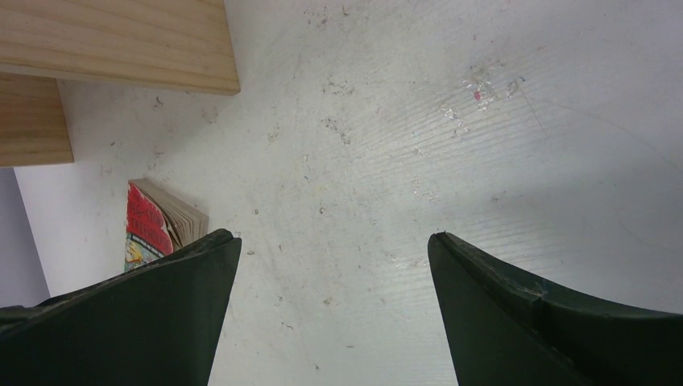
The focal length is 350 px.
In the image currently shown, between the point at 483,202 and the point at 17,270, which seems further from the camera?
the point at 17,270

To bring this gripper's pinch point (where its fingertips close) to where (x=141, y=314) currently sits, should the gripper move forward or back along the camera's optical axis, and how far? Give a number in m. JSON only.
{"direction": "back", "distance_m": 0.072}

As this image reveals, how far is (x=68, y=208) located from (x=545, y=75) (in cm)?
69.4

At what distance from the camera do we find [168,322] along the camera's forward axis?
0.089 metres

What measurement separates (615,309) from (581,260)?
6.34 inches

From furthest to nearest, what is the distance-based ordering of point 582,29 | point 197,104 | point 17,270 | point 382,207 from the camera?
point 17,270 > point 197,104 > point 382,207 > point 582,29

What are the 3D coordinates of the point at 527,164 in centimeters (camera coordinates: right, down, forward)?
(11.4, -1.7, 21.1)

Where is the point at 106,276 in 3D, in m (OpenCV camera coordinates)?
(-0.361, 0.130, 0.537)

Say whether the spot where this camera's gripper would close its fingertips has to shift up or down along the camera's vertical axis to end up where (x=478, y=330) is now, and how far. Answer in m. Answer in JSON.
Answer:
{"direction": "down", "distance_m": 0.022}

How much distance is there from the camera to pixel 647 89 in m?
0.177

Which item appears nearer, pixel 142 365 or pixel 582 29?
pixel 142 365

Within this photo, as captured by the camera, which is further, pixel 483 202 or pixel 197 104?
pixel 197 104

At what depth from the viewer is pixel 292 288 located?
0.329 metres

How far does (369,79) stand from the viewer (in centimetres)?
25.8

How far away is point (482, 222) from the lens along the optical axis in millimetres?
229

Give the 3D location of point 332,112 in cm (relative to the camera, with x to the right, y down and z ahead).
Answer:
(-0.5, -6.3, 27.9)

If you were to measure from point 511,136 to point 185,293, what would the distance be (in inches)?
7.82

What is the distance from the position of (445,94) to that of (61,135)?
0.584m

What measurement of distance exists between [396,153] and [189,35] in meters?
0.198

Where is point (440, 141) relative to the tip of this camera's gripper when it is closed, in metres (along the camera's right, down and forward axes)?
(0.072, -0.052, 0.087)

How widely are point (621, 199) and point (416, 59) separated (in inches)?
5.80

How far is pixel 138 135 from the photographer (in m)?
0.434

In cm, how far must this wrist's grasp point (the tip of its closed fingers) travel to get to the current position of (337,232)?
14.4

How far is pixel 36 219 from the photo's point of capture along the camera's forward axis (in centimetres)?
66.3

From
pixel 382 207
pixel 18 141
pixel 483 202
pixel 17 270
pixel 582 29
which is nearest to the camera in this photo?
pixel 582 29

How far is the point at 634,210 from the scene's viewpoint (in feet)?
0.611

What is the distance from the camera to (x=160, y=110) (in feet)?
1.320
